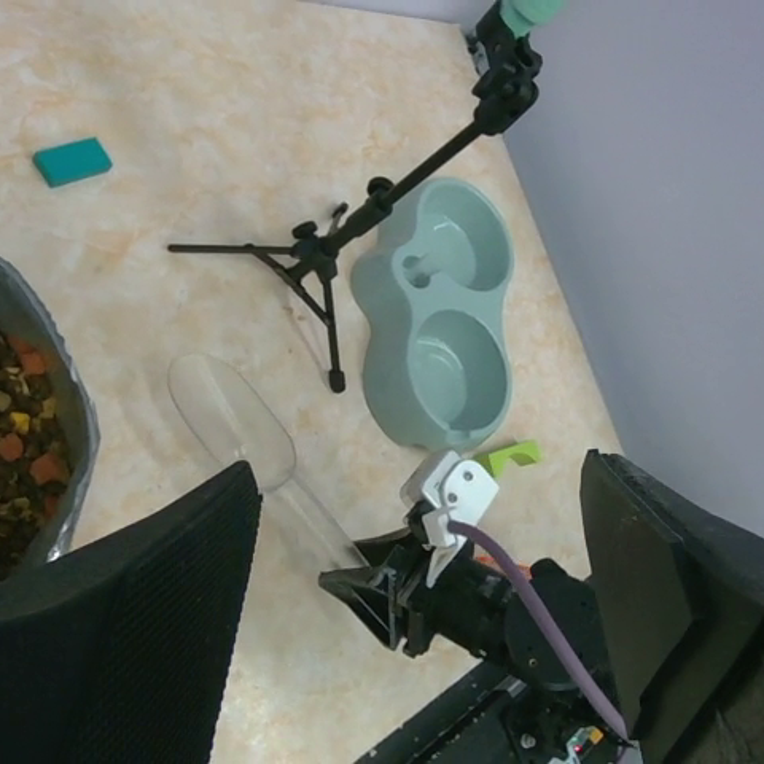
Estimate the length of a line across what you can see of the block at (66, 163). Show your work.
Physical size ≈ 5.1 cm
Endpoints: (39, 171), (106, 152)
Apparent size = √((106 − 39)² + (171 − 152)²) = 70 px
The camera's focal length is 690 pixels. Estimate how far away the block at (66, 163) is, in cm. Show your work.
Depth = focal length × physical size ÷ apparent size = 690 × 5.1 ÷ 70 = 50.3 cm
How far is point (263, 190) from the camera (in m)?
0.642
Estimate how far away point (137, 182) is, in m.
0.564
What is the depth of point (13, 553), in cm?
35.0
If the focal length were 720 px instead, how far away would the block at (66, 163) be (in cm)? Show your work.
Depth = focal length × physical size ÷ apparent size = 720 × 5.1 ÷ 70 = 52.5 cm
